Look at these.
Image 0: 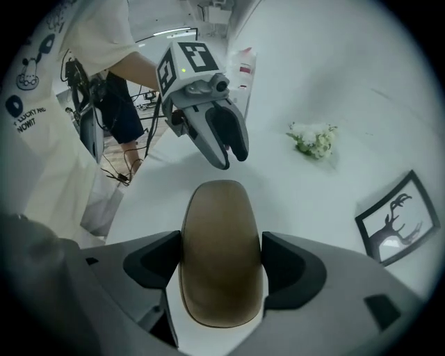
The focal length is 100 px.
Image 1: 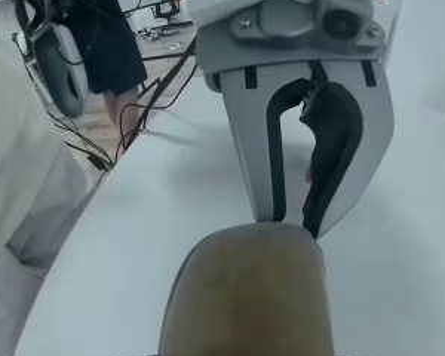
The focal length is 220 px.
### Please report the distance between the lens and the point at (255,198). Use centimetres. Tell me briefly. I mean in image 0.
Estimated at 18.2 cm.

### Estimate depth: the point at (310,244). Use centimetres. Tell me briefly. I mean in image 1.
Somewhere near 10.4 cm.

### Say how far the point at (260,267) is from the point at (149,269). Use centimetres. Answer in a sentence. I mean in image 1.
It's about 9.7 cm.

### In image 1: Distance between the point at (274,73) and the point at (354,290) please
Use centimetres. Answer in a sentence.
It comes to 14.2 cm.

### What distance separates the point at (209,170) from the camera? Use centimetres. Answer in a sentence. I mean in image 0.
The point at (209,170) sits about 21.2 cm away.

